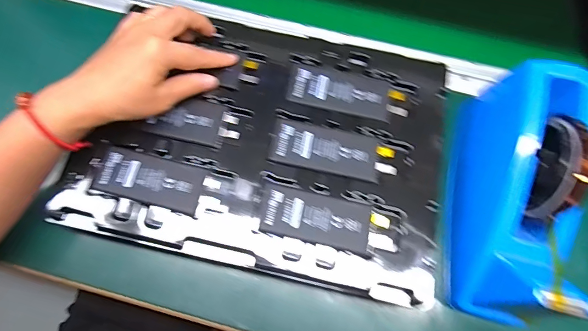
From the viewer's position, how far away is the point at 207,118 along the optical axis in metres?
0.354

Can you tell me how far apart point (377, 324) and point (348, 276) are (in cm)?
7.5

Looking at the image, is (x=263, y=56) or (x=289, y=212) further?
(x=263, y=56)

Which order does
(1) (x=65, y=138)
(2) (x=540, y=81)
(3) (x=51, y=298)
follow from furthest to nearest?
(3) (x=51, y=298) > (2) (x=540, y=81) > (1) (x=65, y=138)

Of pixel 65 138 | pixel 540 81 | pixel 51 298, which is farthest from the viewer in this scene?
pixel 51 298

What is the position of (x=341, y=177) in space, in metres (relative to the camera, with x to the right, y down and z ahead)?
(0.041, 0.010, 0.349)

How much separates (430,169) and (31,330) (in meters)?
0.496

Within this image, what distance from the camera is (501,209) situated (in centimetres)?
33.4

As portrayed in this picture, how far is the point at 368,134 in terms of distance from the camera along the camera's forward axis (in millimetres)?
363

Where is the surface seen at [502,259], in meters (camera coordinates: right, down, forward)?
(0.171, 0.078, 0.339)

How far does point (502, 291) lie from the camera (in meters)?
0.342

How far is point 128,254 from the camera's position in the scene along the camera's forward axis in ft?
1.286

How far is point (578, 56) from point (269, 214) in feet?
1.374

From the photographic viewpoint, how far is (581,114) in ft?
1.099

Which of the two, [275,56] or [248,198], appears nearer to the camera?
[248,198]

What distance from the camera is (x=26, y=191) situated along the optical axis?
31.6 centimetres

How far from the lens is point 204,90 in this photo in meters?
0.347

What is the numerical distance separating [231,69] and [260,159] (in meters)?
0.093

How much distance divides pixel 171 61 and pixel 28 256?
0.233m

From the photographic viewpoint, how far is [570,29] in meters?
0.479

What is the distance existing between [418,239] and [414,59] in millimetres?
178

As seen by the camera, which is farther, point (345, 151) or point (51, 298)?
point (51, 298)

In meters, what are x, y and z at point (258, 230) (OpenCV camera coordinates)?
(-0.031, 0.056, 0.329)
